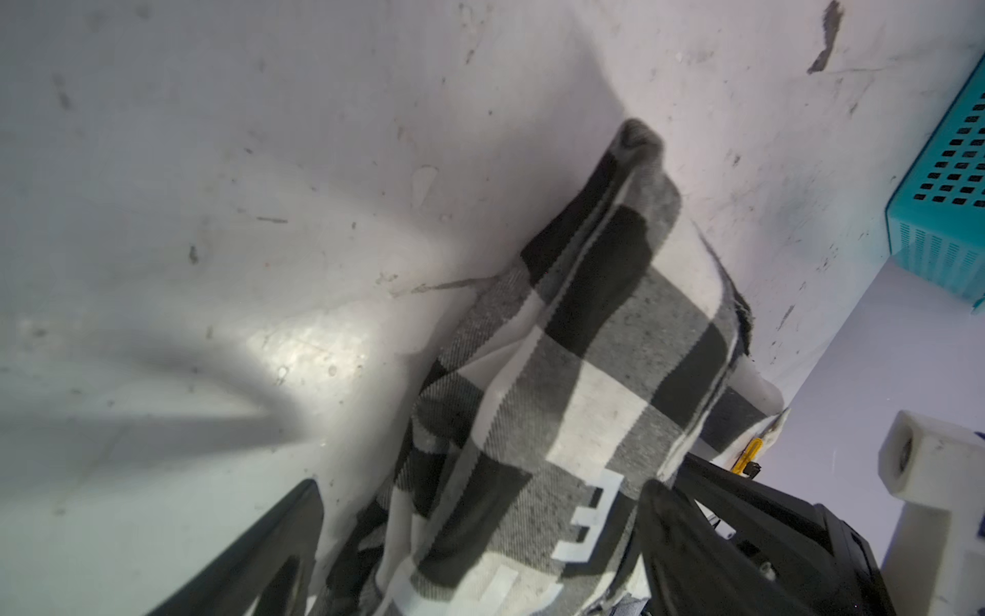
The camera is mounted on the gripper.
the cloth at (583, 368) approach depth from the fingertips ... 0.7 inches
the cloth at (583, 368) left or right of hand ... right
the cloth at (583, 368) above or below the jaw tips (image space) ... above
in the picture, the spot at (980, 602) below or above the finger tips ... below
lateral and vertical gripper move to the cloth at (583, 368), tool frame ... right 1.1 inches, up 1.1 inches
